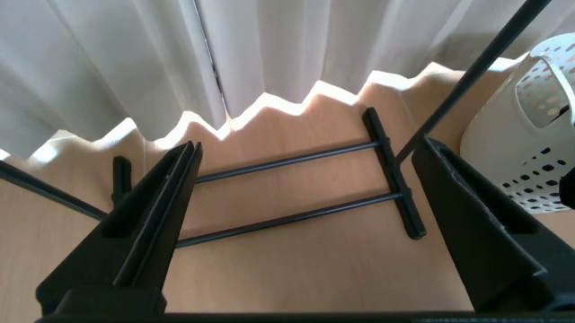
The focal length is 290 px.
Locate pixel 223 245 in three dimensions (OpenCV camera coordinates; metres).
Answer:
(-0.159, 0.222, 0.773)

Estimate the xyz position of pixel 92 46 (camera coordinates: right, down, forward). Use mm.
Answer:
(-372, -226, 568)

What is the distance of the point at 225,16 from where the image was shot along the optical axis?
23.38 inches

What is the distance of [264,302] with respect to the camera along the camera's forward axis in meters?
0.715

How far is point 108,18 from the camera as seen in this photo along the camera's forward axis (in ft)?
1.805

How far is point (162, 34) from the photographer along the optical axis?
61.0 cm

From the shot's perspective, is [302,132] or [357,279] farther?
[302,132]

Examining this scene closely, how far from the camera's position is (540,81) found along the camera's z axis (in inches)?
21.36

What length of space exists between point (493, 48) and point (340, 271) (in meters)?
0.571

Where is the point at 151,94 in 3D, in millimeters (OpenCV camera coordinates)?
(-337, -171, 744)

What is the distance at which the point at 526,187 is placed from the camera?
68.2cm

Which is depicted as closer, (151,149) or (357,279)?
(357,279)

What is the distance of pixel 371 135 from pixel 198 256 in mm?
612

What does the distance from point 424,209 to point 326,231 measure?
0.925 feet

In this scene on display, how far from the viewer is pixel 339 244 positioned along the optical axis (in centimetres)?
76.9

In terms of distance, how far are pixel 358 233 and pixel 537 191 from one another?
42.6 cm

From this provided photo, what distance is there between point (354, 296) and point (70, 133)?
36.84 inches

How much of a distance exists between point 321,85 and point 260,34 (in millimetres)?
326

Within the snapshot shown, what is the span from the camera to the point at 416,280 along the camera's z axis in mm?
728

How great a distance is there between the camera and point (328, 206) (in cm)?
81.0
